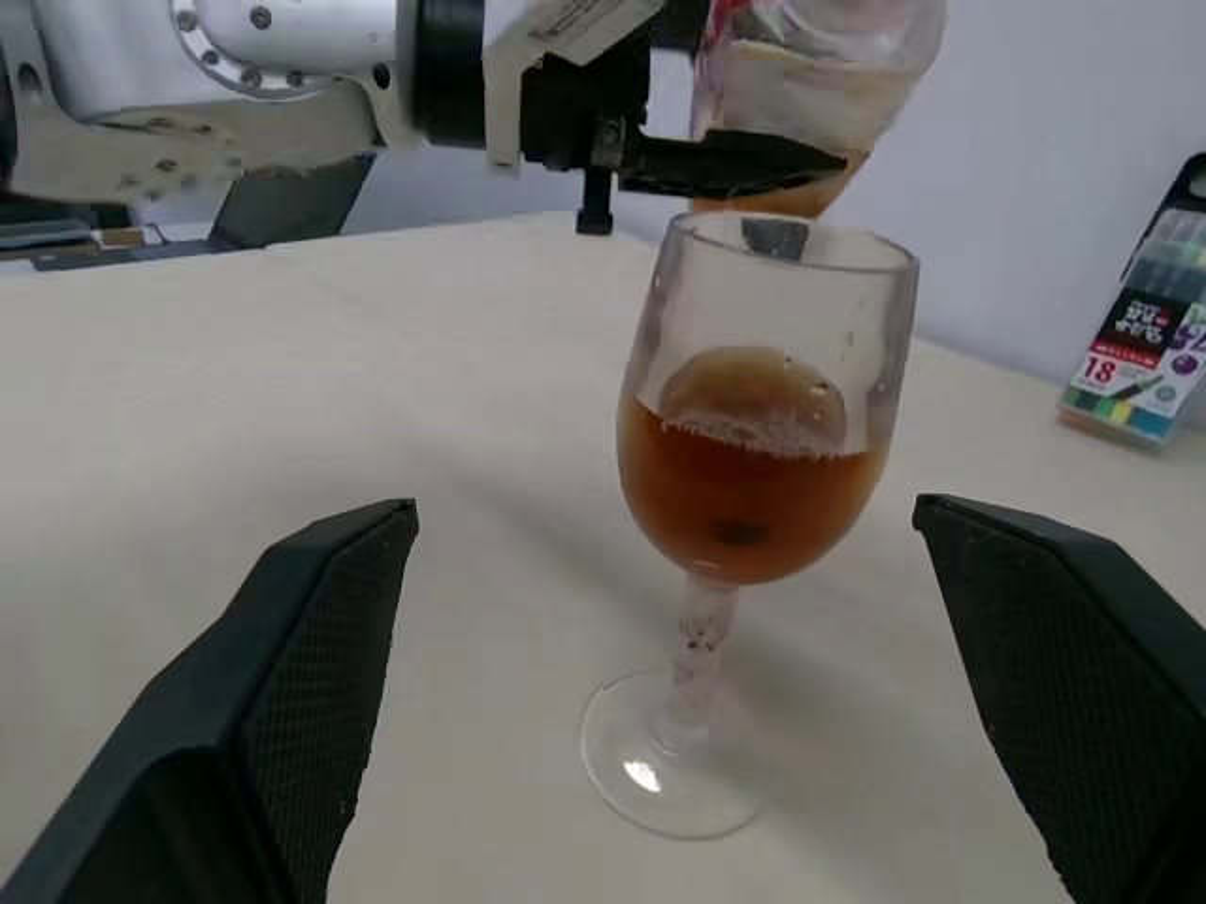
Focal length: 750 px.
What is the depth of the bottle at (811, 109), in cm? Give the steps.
Physical size ≈ 6.3 cm
Endpoints: (692, 109), (899, 109)
Apparent size = 899 - 692 = 207 px
Depth = focal length × physical size / apparent size = 750 × 6.3 / 207 = 22.8 cm
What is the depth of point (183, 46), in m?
0.221
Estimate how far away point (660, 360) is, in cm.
18.6
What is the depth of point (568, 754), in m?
0.246
